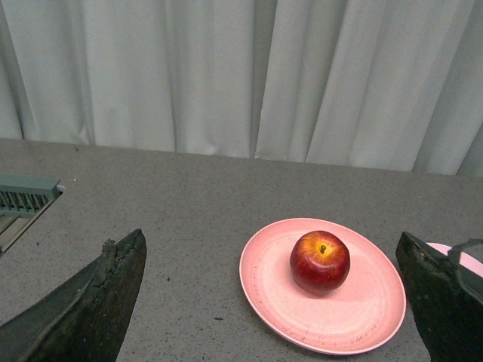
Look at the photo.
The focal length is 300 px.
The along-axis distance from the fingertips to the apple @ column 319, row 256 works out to 21.0 centimetres.
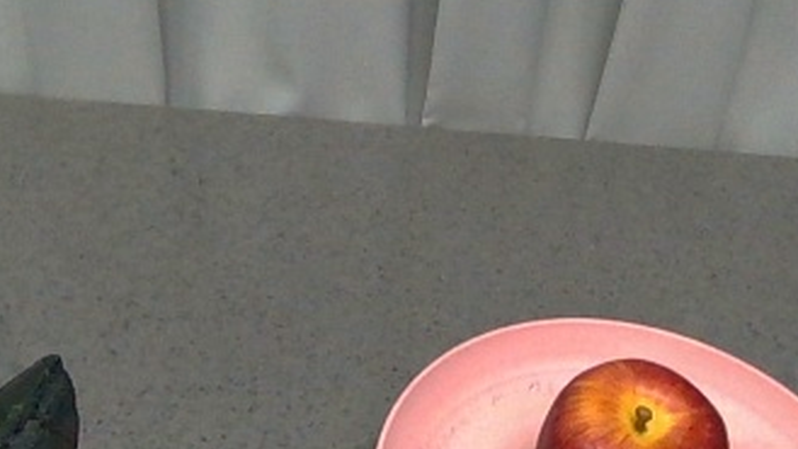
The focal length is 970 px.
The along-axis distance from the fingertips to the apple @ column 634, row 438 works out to 21.2 centimetres.
